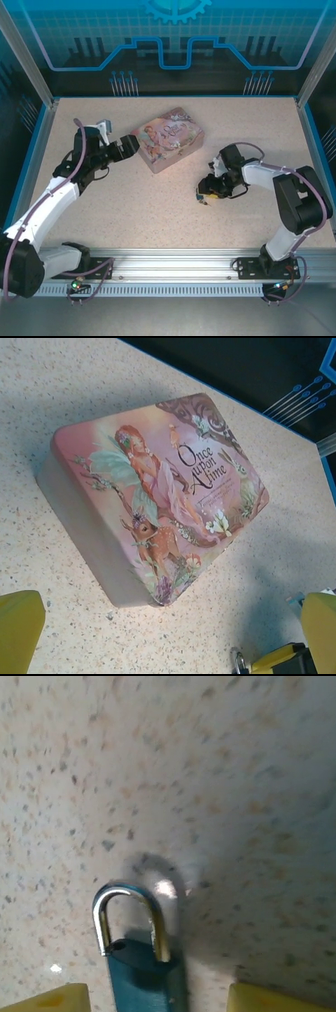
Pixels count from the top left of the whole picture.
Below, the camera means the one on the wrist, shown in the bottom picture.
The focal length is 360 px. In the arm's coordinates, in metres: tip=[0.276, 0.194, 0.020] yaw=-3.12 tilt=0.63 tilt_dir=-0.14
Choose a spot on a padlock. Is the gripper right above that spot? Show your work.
Padlock: at (145, 991)
Where the gripper would land: (164, 995)
Offset right in the picture: about -0.006 m
Offset up in the picture: about -0.001 m
Picture right, in the arm's axes = (cos(yaw), sin(yaw)) = (cos(-3.12), sin(-3.12)) = (-1.000, -0.022)
Picture up, in the arm's axes = (-sin(yaw), cos(yaw)) = (0.022, -1.000)
Move = offset right * picture right + offset up * picture up = -0.006 * (-1.000, -0.022) + (-0.001) * (0.022, -1.000) = (0.006, 0.001) m
Target = tip + move = (0.276, 0.194) + (0.006, 0.001) = (0.282, 0.195) m
Distance to move = sqrt(0.006^2 + 0.001^2) = 0.006 m
Lined up (within 0.02 m)? 0.006 < 0.02, so yes
